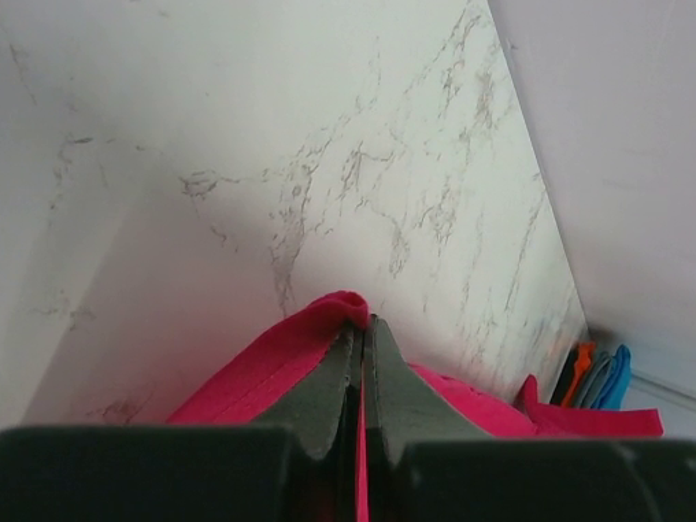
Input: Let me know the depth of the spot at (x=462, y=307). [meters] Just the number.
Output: 0.360
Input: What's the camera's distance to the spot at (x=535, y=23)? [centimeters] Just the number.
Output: 27.0
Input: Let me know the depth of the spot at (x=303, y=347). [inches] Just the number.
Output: 6.4
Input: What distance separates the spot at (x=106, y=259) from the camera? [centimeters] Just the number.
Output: 14.4
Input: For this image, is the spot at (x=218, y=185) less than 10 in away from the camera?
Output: yes
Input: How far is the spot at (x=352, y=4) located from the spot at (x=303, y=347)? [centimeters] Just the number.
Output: 12.0
